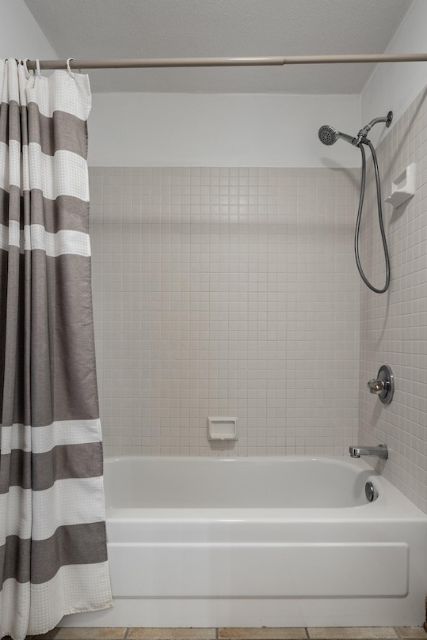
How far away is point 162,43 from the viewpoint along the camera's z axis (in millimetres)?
2176

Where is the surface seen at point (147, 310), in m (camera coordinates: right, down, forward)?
(-0.36, -0.05, 2.52)

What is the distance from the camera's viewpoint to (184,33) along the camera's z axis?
2093mm

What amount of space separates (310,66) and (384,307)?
1243 mm

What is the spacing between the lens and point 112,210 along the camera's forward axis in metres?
2.54

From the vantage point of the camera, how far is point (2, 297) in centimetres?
160

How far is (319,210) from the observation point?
8.35 ft

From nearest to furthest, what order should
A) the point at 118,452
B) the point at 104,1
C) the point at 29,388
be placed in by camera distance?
the point at 29,388, the point at 104,1, the point at 118,452

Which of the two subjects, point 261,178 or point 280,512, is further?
point 261,178

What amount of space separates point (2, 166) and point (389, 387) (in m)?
1.78

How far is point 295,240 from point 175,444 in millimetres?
1304

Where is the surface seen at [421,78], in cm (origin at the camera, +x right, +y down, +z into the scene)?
(81, -94, 180)

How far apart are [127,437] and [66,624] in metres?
0.98

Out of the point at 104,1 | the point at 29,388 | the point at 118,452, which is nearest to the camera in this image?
the point at 29,388

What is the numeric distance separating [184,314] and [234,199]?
0.69 m

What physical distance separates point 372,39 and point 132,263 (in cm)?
158

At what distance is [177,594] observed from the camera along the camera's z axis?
5.41 feet

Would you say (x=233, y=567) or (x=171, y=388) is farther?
(x=171, y=388)

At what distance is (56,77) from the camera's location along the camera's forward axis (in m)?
1.63

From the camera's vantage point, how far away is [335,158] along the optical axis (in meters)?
2.55

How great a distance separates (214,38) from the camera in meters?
2.13

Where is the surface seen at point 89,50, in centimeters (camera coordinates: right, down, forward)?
(-60, -130, 224)
